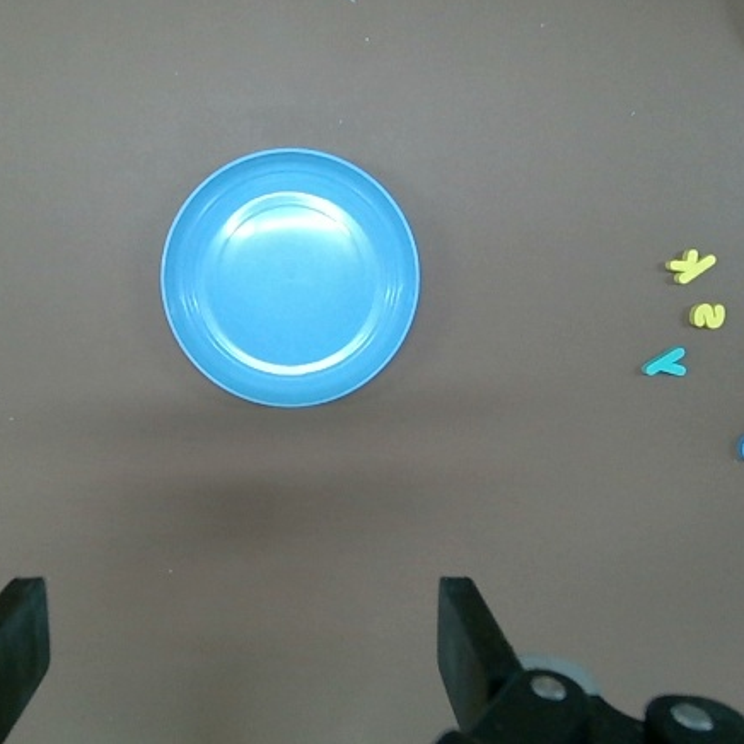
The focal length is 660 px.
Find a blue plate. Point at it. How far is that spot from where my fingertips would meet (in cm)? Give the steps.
Where the fingertips would meet: pixel (245, 592), depth ≈ 16.4 cm
Blue plate: pixel (290, 253), depth ≈ 52.0 cm
Forward = object depth − fingertip depth = 52.0 − 16.4 = 35.6 cm
Right of the fingertips ≈ 1.4 cm
Down from the fingertips ≈ -13.2 cm
Straight-line distance = √(forward² + right² + down²) = √(35.6² + 1.4² + (-13.2)²) = 38.0 cm
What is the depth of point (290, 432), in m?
0.545
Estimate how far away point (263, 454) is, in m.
0.548
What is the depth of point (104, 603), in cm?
56.3
